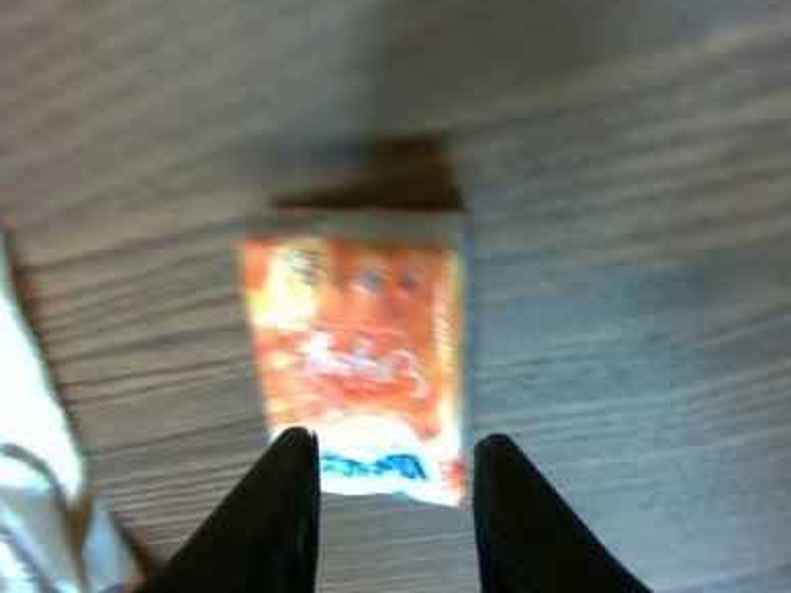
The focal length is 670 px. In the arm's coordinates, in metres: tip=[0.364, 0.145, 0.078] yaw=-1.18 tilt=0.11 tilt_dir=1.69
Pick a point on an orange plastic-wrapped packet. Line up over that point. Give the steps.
Orange plastic-wrapped packet: pixel (352, 277)
Spot straight below the gripper: (429, 281)
Offset right in the image: about -0.018 m
Offset up in the image: about -0.001 m
Image right, in the arm's axes = (cos(yaw), sin(yaw)) = (cos(-1.18), sin(-1.18)) = (0.381, -0.925)
Image up, in the arm's axes = (-sin(yaw), cos(yaw)) = (0.925, 0.381)
Move = offset right * image right + offset up * image up = -0.018 * (0.381, -0.925) + (-0.001) * (0.925, 0.381) = (-0.008, 0.016) m
New position = tip + move = (0.364, 0.145) + (-0.008, 0.016) = (0.356, 0.161) m
Length of the move = sqrt((-0.008)^2 + 0.016^2) = 0.018 m
Lined up to begin with (within 0.02 m)? 0.018 < 0.02, so yes
